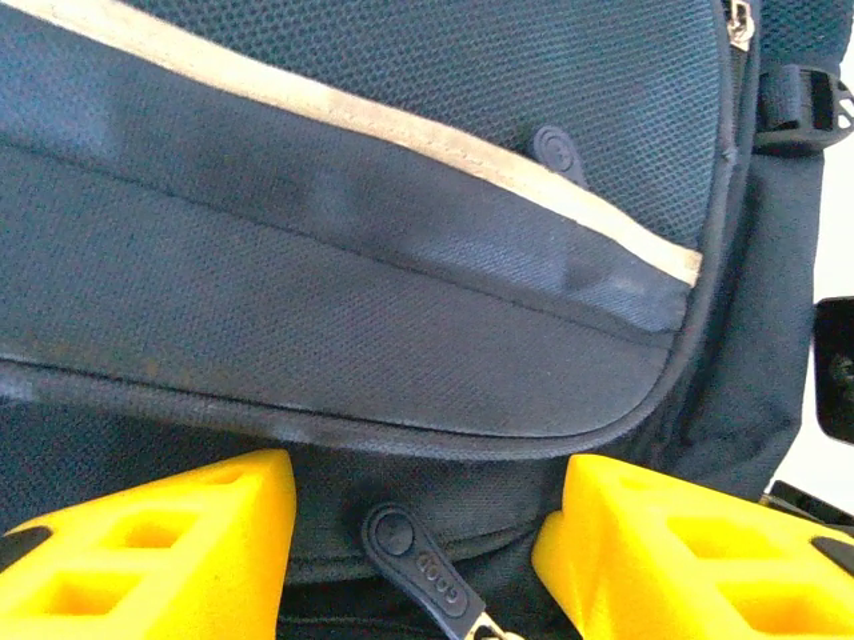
1. How far must I push the gripper forward so the fingertips line up with the backpack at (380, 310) (mm)?
16
2. Estimate the sideways and vertical offset of the backpack from the gripper's line of sight. Give it in mm. Use signs: + is left and down.
[9, -26]
